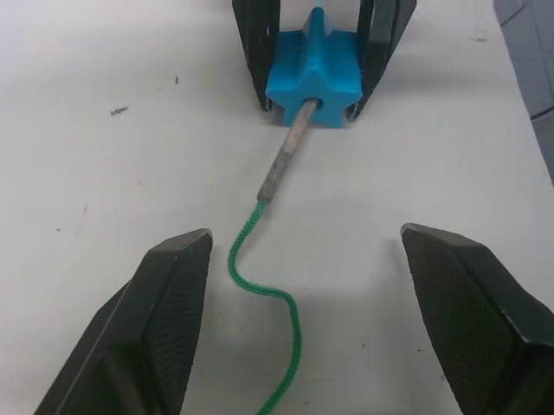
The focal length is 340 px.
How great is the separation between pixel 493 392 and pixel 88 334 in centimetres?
7.4

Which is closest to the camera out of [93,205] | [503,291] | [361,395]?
[503,291]

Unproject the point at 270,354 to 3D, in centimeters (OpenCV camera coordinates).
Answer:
(-0.2, 4.1, 9.4)

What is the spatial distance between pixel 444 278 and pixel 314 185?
5.2cm

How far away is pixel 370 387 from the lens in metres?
0.089

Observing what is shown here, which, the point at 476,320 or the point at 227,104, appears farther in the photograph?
the point at 227,104

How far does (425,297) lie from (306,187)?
0.050m

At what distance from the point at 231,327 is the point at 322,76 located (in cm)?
8.0

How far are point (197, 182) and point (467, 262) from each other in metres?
0.082

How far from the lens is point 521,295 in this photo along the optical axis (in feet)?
0.204

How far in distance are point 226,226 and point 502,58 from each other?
13.5 cm

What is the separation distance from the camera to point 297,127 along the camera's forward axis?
0.370 ft

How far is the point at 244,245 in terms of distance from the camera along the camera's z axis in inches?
4.17

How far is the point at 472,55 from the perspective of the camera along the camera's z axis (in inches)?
5.58

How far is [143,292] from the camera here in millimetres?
64

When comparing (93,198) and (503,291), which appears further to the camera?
(93,198)

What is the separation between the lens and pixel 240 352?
9.4cm

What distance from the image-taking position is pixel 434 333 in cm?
7.9

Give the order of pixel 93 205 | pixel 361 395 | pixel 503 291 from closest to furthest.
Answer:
pixel 503 291 → pixel 361 395 → pixel 93 205

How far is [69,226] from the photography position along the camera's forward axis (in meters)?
0.112

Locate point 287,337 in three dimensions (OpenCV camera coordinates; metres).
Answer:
(0.003, 0.037, 0.096)

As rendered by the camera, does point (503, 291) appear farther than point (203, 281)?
No

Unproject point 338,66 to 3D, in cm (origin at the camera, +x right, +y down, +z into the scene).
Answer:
(2.0, -4.6, 11.2)
